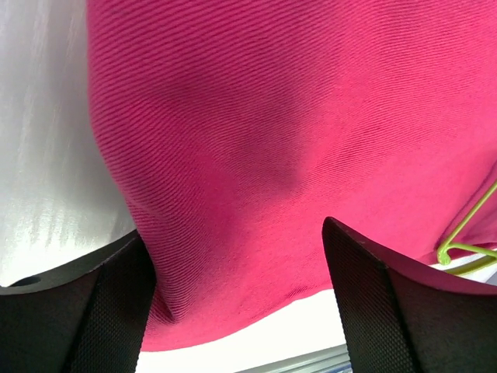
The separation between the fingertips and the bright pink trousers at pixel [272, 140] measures 0.047 m.
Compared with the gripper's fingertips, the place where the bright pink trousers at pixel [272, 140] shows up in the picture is higher.
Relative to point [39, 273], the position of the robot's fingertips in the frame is higher.
